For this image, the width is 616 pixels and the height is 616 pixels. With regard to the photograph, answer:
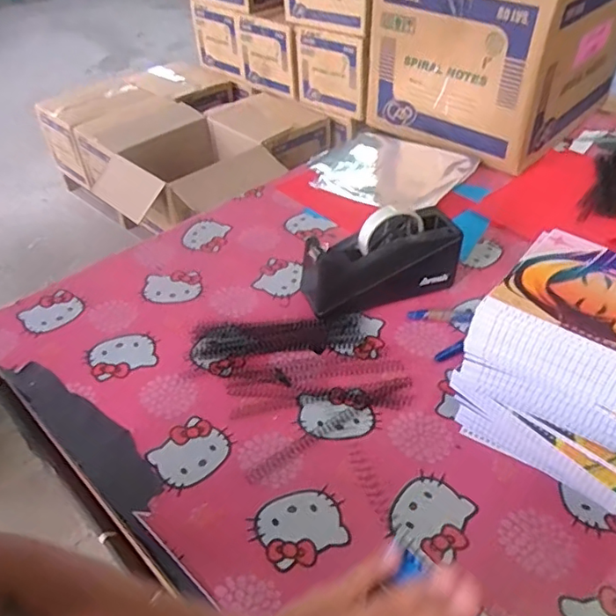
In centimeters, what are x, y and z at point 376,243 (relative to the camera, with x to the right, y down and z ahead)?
(8.8, -8.3, 73.8)

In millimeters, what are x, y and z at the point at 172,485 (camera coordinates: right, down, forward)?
(-138, 180, 565)

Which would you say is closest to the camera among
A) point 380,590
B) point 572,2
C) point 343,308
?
point 380,590

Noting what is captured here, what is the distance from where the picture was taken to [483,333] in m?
0.52

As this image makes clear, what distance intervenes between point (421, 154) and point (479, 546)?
2.777 feet

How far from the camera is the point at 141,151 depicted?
2501mm

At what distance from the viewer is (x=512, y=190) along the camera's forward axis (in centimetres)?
99.5

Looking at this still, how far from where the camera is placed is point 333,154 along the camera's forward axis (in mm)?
1138

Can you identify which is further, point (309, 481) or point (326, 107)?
point (326, 107)

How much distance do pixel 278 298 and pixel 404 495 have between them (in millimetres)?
341

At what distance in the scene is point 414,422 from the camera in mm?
621

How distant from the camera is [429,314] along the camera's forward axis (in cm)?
74.6

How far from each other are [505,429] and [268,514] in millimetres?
259

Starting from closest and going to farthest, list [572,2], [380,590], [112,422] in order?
[380,590] → [112,422] → [572,2]

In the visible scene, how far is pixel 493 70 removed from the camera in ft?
3.19

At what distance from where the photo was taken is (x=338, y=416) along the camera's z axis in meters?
0.62

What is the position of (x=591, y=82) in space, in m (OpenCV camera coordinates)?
(0.554, -0.439, 1.134)

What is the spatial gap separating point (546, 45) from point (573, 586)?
78.6cm

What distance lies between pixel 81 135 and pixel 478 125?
6.740 ft

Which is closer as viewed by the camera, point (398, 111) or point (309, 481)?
point (309, 481)

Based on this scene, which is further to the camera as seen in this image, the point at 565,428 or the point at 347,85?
the point at 347,85

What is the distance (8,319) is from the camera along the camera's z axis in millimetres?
754

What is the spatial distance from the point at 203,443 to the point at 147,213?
1.68m
